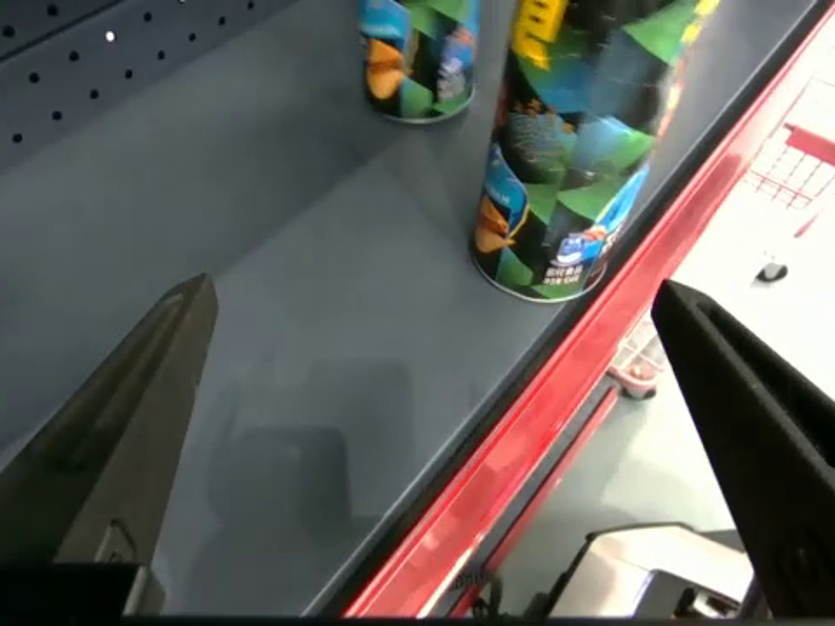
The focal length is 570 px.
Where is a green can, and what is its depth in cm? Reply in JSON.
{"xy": [588, 101], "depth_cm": 18.2}
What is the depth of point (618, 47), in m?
0.167
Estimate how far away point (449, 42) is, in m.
0.298
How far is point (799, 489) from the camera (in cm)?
8.1
